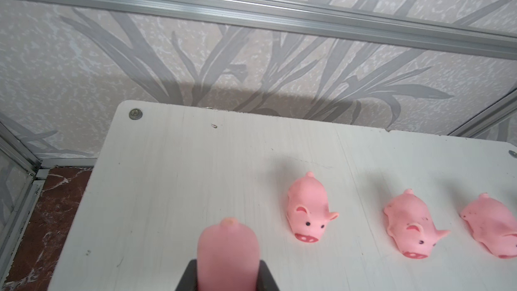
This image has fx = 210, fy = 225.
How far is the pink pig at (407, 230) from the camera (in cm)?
16.8
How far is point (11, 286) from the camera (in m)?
0.395
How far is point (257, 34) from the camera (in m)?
0.358
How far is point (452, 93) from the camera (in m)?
0.520
